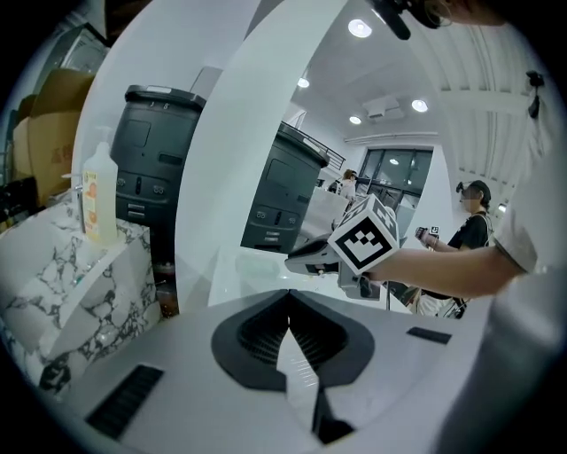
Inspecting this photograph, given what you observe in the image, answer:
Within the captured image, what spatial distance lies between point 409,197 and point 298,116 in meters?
5.767

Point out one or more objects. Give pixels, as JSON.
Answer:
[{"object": "pump bottle", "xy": [98, 199]}]

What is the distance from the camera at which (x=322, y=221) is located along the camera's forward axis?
143.9 centimetres

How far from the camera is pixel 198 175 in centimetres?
31.2

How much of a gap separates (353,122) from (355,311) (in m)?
7.481

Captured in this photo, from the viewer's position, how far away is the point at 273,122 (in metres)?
0.322

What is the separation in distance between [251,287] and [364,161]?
26.187 ft

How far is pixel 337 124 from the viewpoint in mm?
5415

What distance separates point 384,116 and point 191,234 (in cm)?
699.2

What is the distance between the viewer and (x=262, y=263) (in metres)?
0.418

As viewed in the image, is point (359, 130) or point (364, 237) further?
point (359, 130)

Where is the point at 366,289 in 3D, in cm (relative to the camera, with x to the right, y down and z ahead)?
(13.3, 10.6, 19.0)

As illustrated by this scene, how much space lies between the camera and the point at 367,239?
14.3 cm

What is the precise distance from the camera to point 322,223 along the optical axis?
1.421m

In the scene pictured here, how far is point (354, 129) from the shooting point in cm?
531.4

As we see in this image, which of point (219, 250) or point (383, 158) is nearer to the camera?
point (219, 250)

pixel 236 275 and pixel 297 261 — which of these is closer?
pixel 297 261

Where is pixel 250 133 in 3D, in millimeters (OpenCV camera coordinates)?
(-97, -249, 315)
